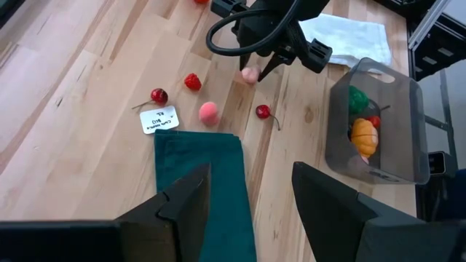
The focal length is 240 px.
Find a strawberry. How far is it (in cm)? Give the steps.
Location: (192, 82)
Opposite edges: (186, 76), (199, 89)
Size in pixels = √((199 - 186)² + (89 - 76)²) = 18 px
True size ≈ 2.8 cm
Depth = focal length · true size / size in pixels = 240 · 2.8 / 18 = 37.3 cm
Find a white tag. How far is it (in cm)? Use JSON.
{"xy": [159, 119], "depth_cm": 34.0}
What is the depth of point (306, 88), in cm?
45.0
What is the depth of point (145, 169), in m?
0.315
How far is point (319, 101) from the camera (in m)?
0.450
